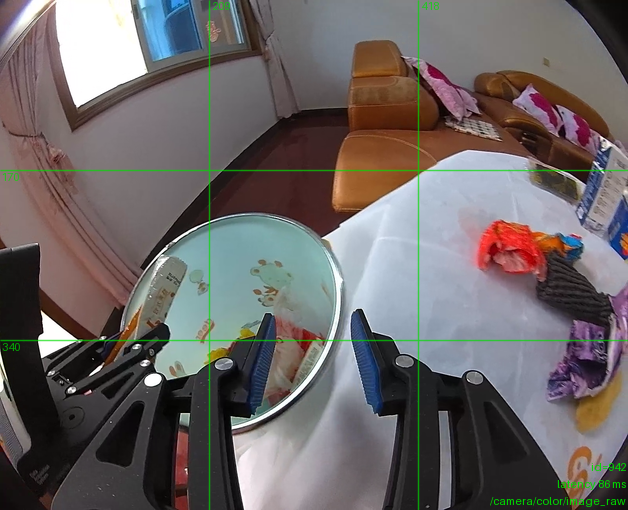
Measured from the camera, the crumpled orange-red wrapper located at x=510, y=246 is 13.3 centimeters away.
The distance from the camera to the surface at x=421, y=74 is 94.4 centimeters.
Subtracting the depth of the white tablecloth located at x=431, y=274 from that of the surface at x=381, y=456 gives -7.1 centimeters.
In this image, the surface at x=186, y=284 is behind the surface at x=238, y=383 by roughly 20.3 centimeters.
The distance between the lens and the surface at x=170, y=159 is 109.1 centimeters.
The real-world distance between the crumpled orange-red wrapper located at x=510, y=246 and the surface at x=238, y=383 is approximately 18.8 centimeters.
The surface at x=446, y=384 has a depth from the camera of 6.8 centimeters.
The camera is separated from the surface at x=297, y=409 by 14.3 centimeters.
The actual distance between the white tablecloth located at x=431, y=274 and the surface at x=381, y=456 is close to 12.4 centimeters.
